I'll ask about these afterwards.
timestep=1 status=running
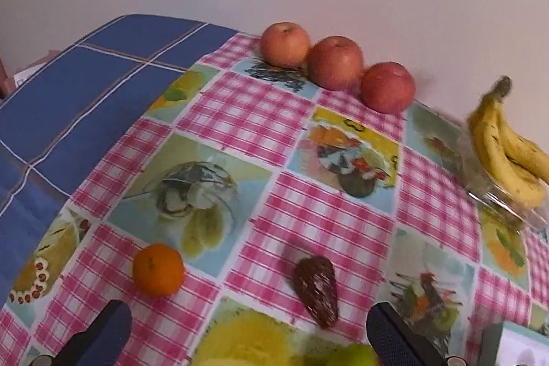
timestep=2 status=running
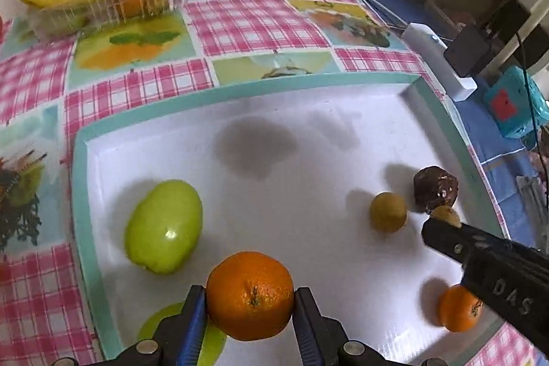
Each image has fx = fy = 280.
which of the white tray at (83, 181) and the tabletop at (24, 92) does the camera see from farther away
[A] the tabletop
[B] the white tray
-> [A]
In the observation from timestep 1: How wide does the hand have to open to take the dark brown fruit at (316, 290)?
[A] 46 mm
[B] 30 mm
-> [B]
